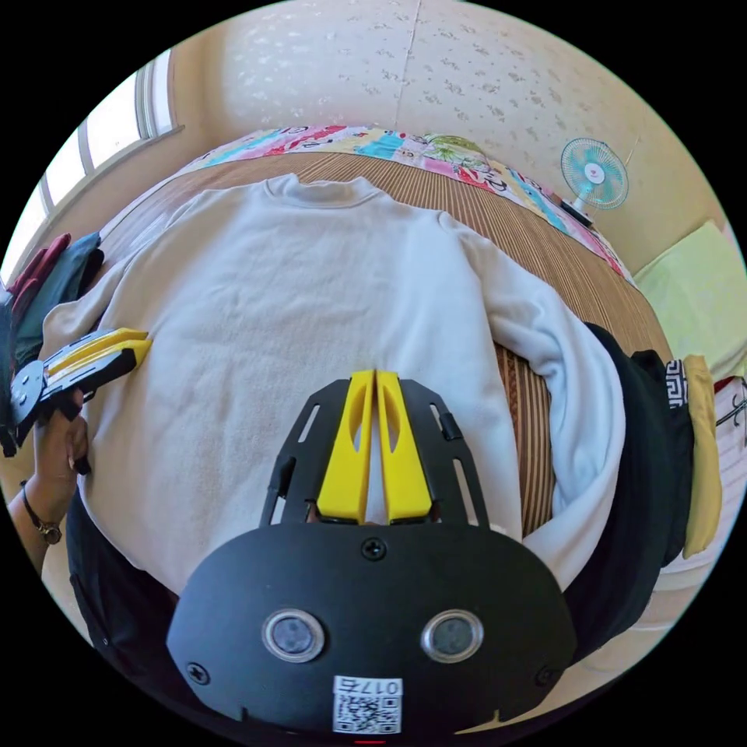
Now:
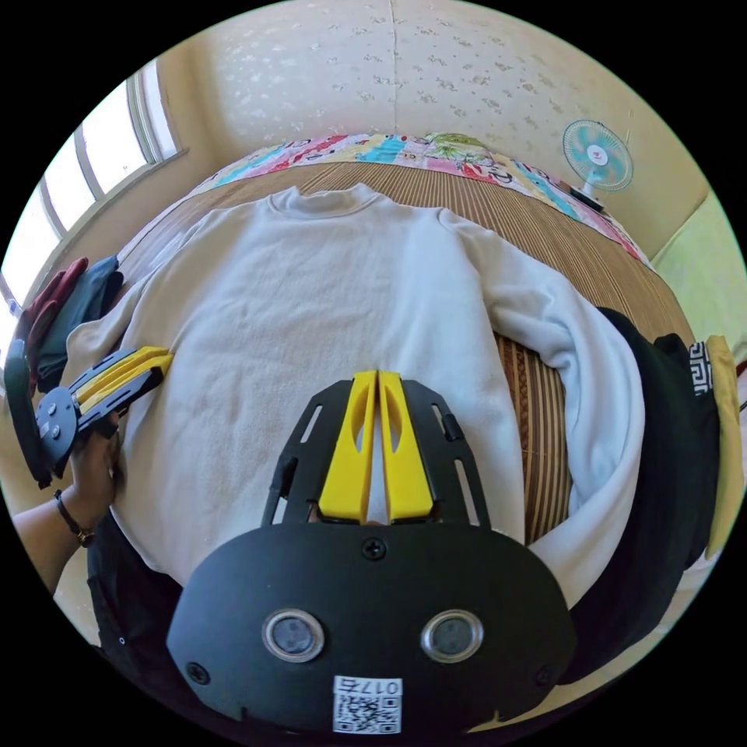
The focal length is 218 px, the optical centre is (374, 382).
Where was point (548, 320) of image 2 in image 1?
[538, 330]
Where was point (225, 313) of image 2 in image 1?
[214, 300]
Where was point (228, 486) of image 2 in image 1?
[219, 489]
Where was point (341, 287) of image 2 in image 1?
[340, 282]
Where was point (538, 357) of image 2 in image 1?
[527, 364]
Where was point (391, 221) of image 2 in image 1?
[389, 218]
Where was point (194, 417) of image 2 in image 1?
[179, 413]
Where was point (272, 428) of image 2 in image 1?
[267, 427]
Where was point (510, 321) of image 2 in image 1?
[504, 329]
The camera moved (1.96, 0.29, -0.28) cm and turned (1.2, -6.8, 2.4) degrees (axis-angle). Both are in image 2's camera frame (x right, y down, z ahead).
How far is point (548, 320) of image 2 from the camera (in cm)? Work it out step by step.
Match in image 1: (538, 330)
Lens distortion: too large to triangulate
Estimated depth: about 16.7 cm
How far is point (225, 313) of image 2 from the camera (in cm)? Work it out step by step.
Match in image 1: (214, 300)
Lens distortion: too large to triangulate
Estimated depth: about 19.4 cm
